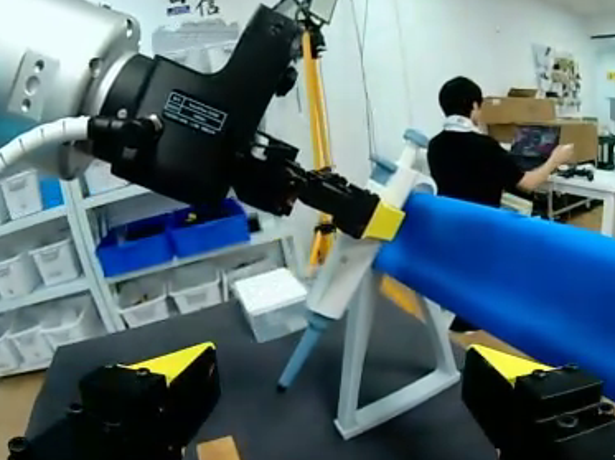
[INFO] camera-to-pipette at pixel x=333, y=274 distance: 9.5 inches
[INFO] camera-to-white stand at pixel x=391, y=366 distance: 17.5 inches
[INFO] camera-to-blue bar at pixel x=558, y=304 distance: 5.1 inches
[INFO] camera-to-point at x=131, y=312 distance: 69.7 inches
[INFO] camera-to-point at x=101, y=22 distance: 5.1 inches
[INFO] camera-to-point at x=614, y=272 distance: 4.0 inches
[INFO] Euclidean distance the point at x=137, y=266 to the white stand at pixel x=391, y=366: 62.4 inches
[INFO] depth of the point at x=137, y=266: 65.7 inches
